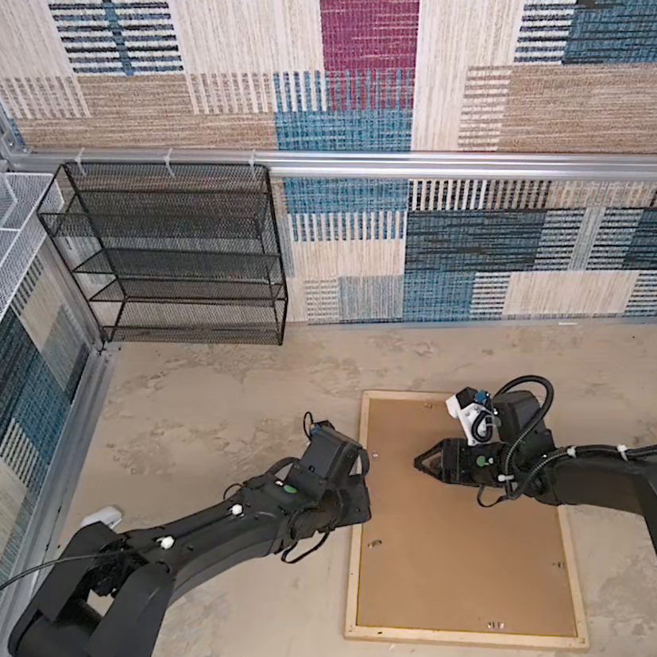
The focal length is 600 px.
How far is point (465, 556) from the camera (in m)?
0.903
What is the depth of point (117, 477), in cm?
102.4
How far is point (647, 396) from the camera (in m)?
1.133
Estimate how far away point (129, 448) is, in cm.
105.4
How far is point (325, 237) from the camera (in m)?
1.121
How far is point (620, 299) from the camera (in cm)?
124.2
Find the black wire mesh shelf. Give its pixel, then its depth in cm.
(158, 253), 112.5 cm
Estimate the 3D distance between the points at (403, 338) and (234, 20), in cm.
62.7
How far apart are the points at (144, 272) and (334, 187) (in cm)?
41.0
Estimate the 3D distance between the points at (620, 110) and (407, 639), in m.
0.856
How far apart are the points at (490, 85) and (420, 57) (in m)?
0.115
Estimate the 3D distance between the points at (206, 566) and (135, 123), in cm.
71.4
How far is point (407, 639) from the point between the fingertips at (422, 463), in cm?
26.6
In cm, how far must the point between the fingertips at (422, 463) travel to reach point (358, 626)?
26.8
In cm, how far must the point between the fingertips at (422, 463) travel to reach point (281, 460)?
31.3
